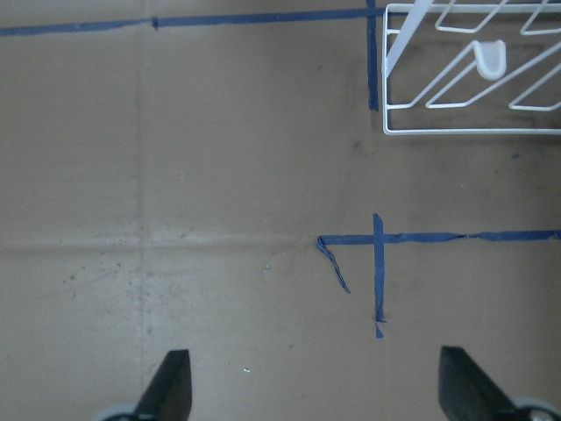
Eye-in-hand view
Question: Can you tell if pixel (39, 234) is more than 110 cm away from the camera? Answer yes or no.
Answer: No

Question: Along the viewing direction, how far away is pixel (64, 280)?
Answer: 44.1 cm

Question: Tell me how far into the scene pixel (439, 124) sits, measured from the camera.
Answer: 42.5 cm

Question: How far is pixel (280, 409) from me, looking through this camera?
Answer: 42.5 cm

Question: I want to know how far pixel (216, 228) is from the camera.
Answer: 43.4 cm

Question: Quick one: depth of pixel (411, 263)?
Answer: 42.4 cm

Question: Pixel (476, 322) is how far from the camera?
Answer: 41.9 cm

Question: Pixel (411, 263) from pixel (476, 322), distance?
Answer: 8.9 cm

